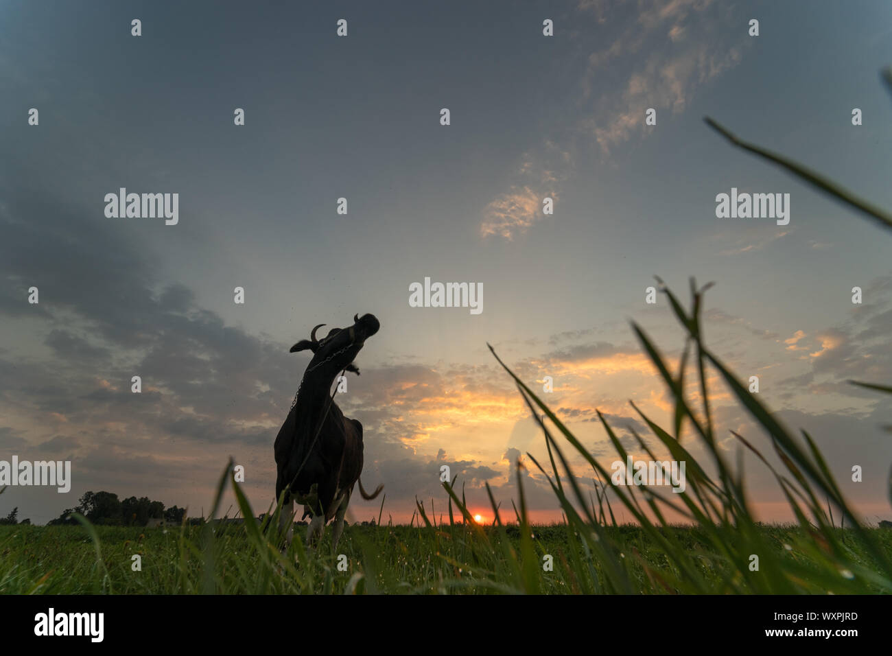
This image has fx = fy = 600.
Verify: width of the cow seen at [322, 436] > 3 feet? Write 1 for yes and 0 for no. 0
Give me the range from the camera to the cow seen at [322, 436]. 15.5 feet
